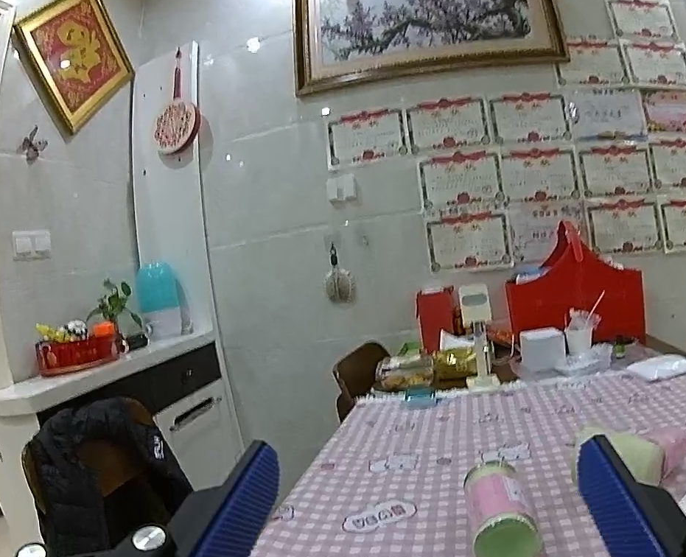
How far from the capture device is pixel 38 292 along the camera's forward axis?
4.136 feet

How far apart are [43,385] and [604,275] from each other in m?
1.589

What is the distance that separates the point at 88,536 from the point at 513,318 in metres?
1.272

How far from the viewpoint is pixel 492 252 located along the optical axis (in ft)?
4.761

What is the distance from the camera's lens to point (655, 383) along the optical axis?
756mm

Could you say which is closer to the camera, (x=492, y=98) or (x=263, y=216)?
(x=492, y=98)

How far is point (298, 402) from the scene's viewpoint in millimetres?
1669

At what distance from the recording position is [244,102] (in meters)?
1.678

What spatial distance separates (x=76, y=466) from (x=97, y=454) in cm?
10.8

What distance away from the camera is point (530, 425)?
71.7 centimetres

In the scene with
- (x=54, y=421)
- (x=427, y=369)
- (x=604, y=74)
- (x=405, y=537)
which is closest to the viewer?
(x=405, y=537)

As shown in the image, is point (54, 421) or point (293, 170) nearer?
point (54, 421)

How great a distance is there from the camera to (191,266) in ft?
5.702

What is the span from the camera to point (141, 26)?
6.061 ft

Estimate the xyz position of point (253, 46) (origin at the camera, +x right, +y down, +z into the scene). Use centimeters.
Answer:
(-39.6, -94.4, 166.7)

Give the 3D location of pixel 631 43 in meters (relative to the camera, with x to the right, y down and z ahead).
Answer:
(1.000, -0.912, 1.265)

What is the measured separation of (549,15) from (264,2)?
1128 mm

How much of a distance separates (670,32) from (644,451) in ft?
5.445

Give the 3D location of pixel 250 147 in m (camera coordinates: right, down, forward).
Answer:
(-0.362, -0.499, 1.674)

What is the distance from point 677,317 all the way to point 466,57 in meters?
1.192

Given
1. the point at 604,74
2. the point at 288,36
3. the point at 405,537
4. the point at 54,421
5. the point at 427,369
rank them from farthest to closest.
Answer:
the point at 288,36, the point at 604,74, the point at 427,369, the point at 54,421, the point at 405,537

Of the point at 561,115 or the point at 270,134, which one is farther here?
the point at 270,134

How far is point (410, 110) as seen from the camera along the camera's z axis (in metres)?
1.505
